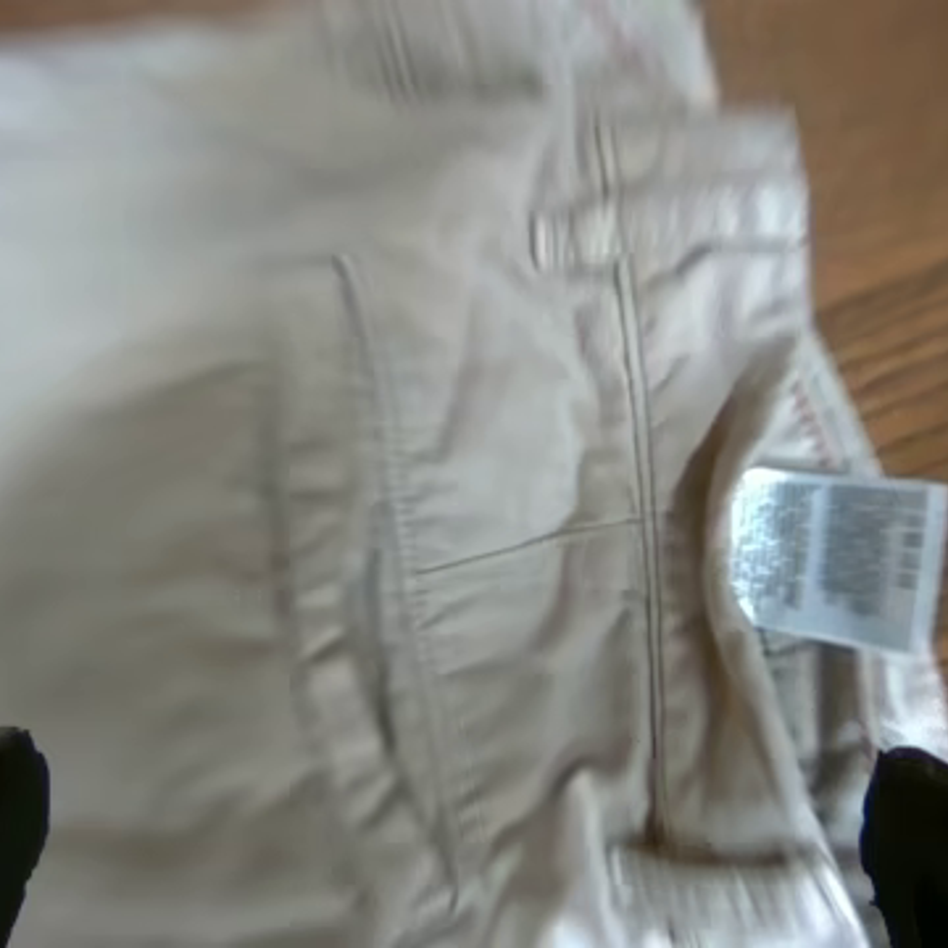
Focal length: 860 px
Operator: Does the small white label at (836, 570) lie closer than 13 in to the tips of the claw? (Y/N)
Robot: Y
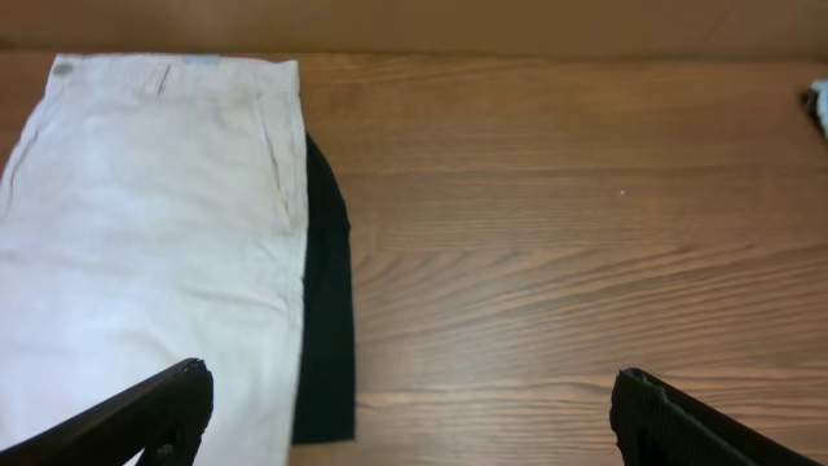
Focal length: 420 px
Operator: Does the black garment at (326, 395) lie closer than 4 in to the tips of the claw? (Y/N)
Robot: N
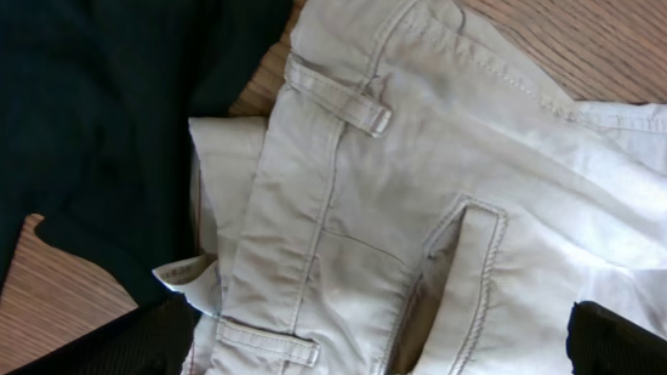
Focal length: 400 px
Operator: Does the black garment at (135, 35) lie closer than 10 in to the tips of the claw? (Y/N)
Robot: Y
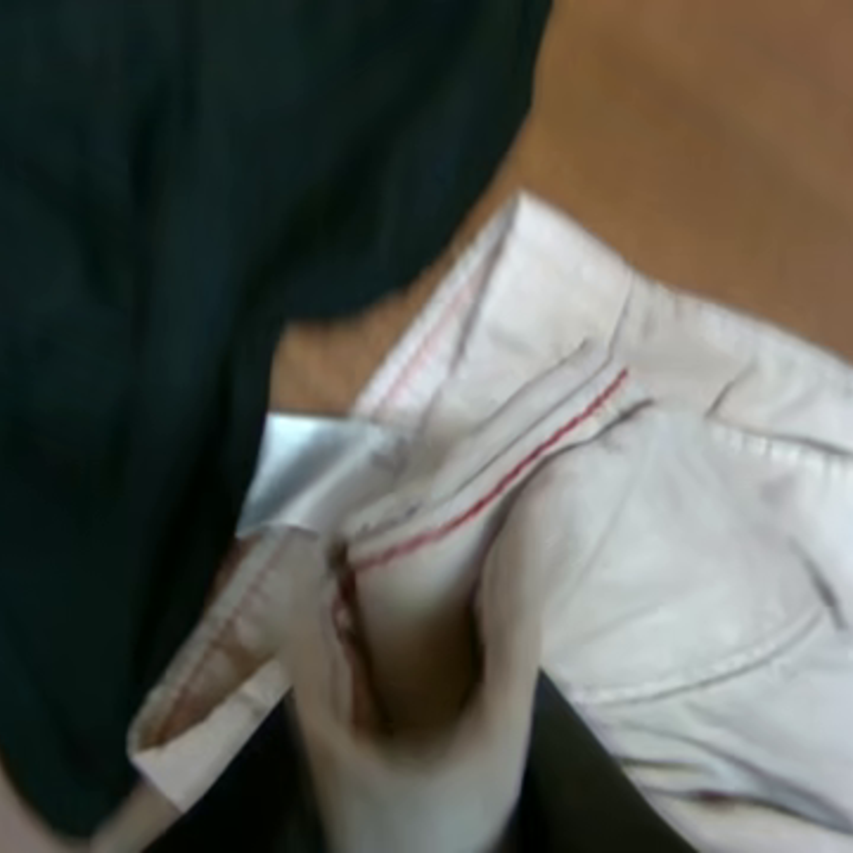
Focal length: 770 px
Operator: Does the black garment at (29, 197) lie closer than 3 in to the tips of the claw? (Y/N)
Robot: N
